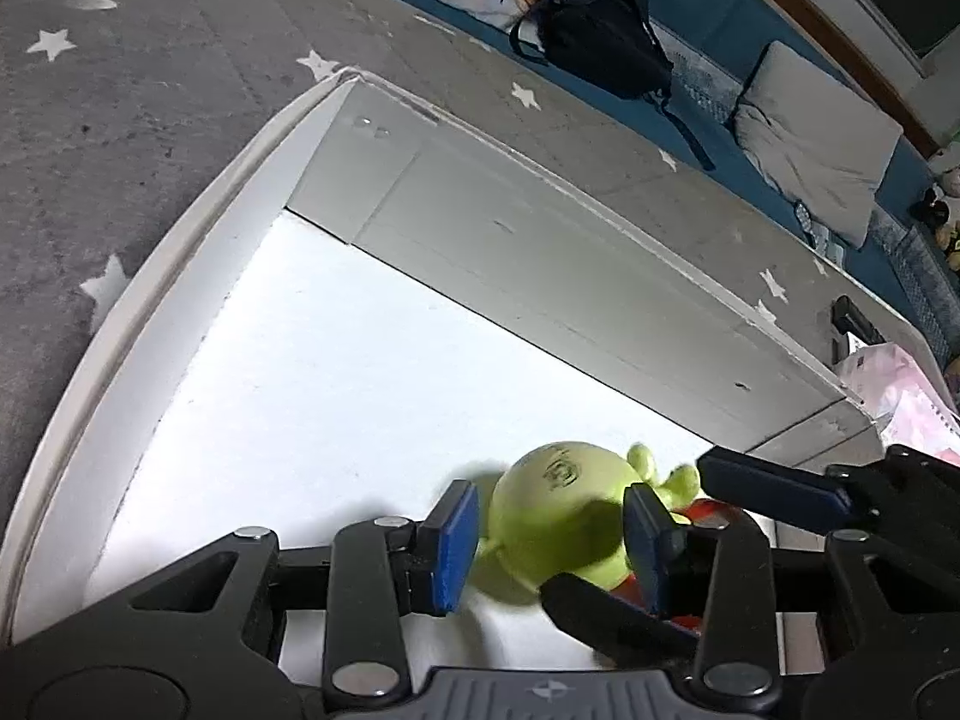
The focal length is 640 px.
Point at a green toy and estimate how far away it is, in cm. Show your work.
Pixel: (555, 507)
Opposite edges: (587, 581), (592, 444)
Span in pixels = sqrt((592 - 587)^2 + (581 - 444)^2) = 137 px
True span ≈ 3.7 cm
Distance from the camera = focal length * true span / span in pixels = 640 * 3.7 / 137 = 17.3 cm
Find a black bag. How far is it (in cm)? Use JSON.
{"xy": [598, 35], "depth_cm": 123.2}
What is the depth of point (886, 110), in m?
2.32
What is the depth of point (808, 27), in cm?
201.2
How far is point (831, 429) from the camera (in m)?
0.29
